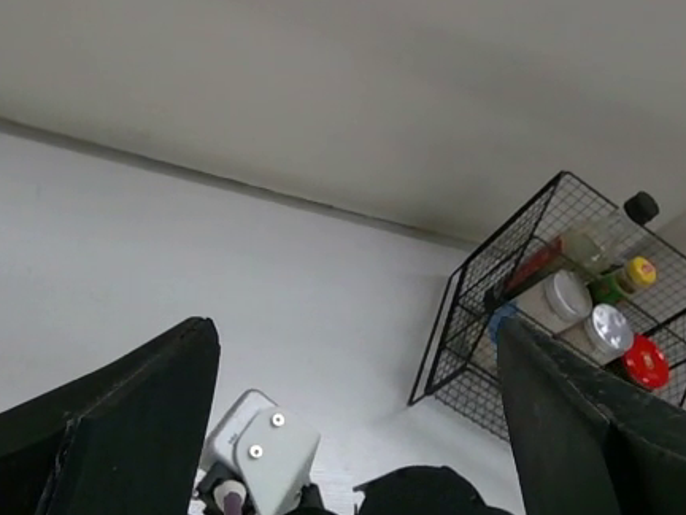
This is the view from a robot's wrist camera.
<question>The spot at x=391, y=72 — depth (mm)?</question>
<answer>Around 665 millimeters.</answer>
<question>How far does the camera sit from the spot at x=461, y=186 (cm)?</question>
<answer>Around 83 centimeters.</answer>
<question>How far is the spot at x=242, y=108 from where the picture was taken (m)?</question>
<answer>Around 0.69 meters.</answer>
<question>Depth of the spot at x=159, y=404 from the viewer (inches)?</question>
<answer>Around 4 inches.</answer>
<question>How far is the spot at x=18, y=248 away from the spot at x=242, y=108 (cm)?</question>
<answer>Around 27 centimeters.</answer>
